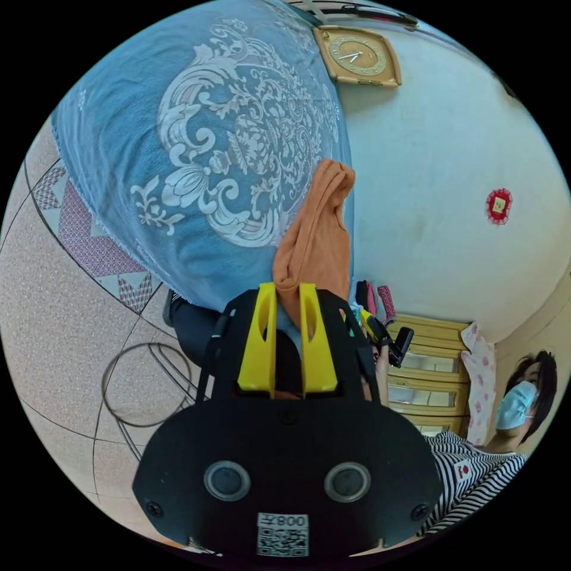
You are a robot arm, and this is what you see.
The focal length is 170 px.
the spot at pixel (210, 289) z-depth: 25.2cm
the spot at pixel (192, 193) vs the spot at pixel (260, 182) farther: the spot at pixel (260, 182)
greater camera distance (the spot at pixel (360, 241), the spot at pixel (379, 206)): the spot at pixel (360, 241)
